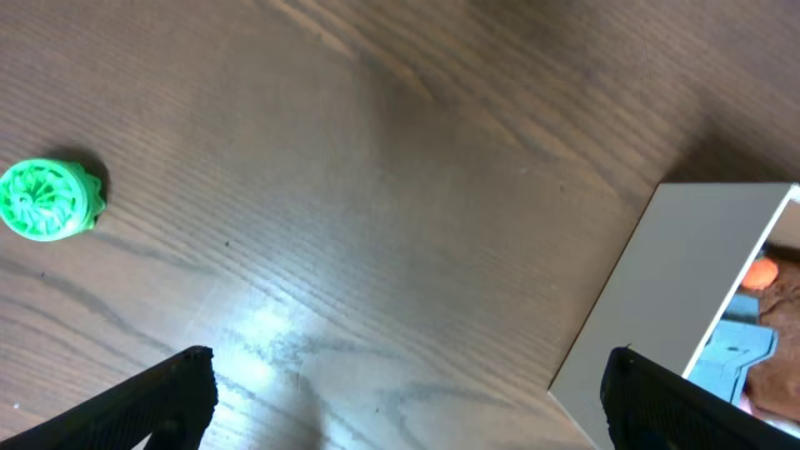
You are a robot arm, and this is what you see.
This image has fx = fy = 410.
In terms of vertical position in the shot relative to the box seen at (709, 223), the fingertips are further down.
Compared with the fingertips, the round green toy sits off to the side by 22.0 cm to the left.
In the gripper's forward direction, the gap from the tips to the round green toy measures 16.2 cm.
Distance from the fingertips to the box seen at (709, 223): 24.9 cm.
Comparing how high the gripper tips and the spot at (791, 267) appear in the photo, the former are lower.
